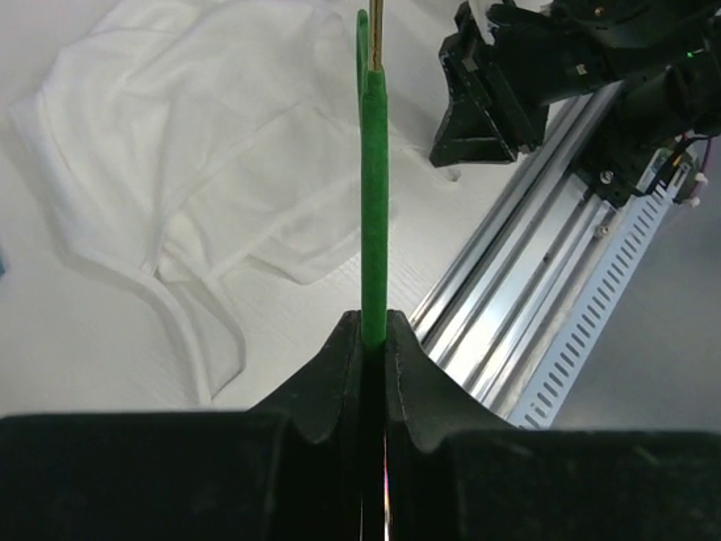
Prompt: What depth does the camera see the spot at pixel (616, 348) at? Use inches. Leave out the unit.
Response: 18.8

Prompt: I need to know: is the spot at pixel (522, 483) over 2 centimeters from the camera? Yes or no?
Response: Yes

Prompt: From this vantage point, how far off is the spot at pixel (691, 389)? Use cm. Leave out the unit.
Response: 49.9

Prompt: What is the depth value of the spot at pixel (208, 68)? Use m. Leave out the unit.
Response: 0.387

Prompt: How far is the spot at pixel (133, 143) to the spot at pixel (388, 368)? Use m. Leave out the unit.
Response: 0.328

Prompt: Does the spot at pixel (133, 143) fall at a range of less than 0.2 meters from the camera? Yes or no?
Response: No

